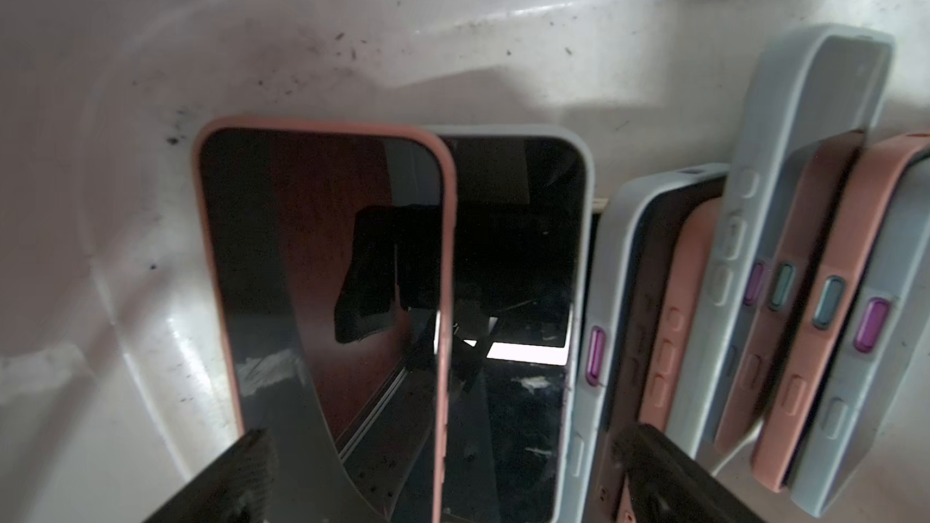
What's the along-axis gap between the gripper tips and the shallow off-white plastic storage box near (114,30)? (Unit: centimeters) Counting only the direction the gripper points, the shallow off-white plastic storage box near (114,30) is ahead of the jaw tips by 2.8 cm.
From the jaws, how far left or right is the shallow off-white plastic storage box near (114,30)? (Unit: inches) To line the gripper up with the shallow off-white plastic storage box near (114,30), it needs to move 2.9 in to the left.
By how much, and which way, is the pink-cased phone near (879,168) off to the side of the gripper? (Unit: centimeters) For the fingers to line up with the pink-cased phone near (879,168), the hand should shift 14.2 cm to the right.
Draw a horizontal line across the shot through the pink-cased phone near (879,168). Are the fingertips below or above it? In the shot, the fingertips are below the pink-cased phone near (879,168).
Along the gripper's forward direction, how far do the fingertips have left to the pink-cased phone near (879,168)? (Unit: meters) The remaining forward travel before the fingers are even with the pink-cased phone near (879,168) is 0.055 m.
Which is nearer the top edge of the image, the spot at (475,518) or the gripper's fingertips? The gripper's fingertips are closer to the top edge than the spot at (475,518).
